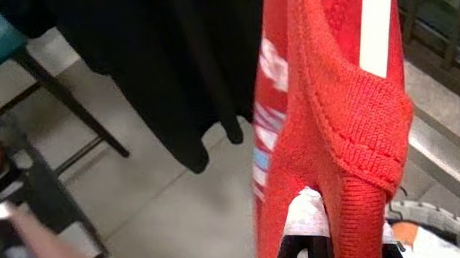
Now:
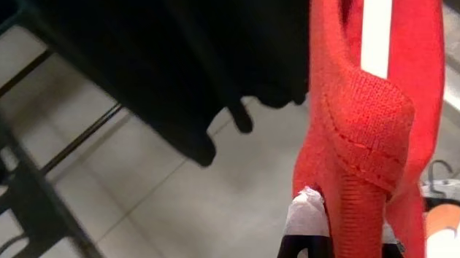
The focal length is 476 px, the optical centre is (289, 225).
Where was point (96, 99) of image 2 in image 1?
[77, 134]
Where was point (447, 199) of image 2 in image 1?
[403, 219]
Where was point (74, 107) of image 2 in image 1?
[55, 141]
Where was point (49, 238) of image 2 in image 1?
[63, 222]
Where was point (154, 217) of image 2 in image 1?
[130, 244]
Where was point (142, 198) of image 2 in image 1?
[119, 226]
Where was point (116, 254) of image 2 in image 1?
out of view
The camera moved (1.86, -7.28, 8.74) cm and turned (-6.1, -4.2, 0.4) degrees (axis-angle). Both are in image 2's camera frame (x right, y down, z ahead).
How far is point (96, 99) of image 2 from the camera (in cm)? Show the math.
In image 1: (77, 134)
Lens distortion: small
With the camera's turn undone = (77, 134) rotated by (6.1, 4.2, -0.4) degrees = (112, 85)
Disparity in x = 112 - 96 = 16 px
Pixels from centre = 112 - 289 = -177 px
Depth = (focal length * move right - pixels from centre * move ahead) / disparity = (476 * 1.86 - (-177) * 8.74) / 16 = (885.36 - (-1546.98)) / 16 = 2432.34 / 16 = 152.0 cm
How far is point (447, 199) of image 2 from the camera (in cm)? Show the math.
In image 1: (403, 219)
Lens distortion: small
With the camera's turn undone = (403, 219) rotated by (6.1, 4.2, -0.4) degrees = (441, 166)
Disparity in y = 166 - 199 = -33 px
Pixels from centre = 166 - 225 = -59 px
Depth = (focal length * move down - pixels from centre * move ahead) / disparity = (476 * (-7.28) - (-59) * 8.74) / (-33) = (-3465.28 - (-515.66)) / (-33) = -2949.62 / (-33) = 89.4 cm
